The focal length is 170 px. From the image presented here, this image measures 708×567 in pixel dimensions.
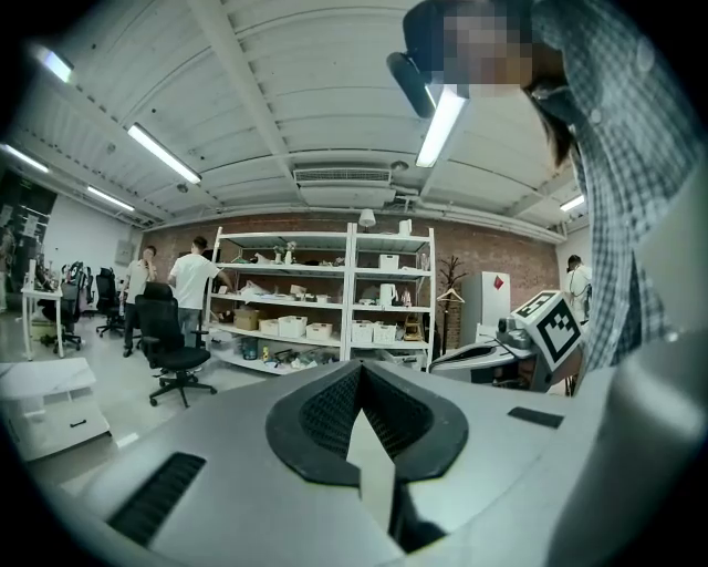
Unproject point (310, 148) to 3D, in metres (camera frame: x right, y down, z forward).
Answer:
(-0.600, -1.686, 1.722)

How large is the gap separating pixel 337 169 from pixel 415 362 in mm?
2485

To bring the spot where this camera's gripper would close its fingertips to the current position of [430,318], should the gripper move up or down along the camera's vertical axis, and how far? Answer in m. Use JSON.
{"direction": "down", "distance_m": 0.342}

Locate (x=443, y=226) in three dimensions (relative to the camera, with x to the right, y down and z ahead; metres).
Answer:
(1.455, -0.988, 2.628)

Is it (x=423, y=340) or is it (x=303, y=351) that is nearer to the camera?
(x=423, y=340)

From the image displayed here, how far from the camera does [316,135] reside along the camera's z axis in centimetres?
153.1

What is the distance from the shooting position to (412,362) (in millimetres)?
1762

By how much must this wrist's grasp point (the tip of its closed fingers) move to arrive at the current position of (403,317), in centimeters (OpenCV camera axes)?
(65.1, 43.9, 228.6)

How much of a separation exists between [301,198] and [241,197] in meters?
1.350

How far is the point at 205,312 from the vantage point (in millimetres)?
2279

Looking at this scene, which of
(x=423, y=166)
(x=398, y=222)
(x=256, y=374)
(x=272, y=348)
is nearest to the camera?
(x=423, y=166)

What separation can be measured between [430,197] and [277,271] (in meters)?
2.784

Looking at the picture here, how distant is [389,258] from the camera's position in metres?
2.112

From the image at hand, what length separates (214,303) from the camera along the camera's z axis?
2.414 m

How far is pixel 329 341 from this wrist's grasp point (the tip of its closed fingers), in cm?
182.1

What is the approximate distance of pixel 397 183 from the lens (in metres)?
2.328

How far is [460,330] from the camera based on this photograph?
236.2cm

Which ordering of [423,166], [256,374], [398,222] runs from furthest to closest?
[398,222] → [256,374] → [423,166]

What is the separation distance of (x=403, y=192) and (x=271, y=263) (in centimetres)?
211.9

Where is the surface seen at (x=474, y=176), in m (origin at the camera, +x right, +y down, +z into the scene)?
(1.679, -1.560, 1.908)

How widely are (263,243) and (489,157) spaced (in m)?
3.328

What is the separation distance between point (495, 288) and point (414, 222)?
160.3cm

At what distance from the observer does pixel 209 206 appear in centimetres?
260.1

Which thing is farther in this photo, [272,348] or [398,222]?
[398,222]

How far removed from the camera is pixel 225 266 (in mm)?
1904

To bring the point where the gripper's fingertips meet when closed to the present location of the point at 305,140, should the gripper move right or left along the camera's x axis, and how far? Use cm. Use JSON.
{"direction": "left", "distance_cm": 62.9}
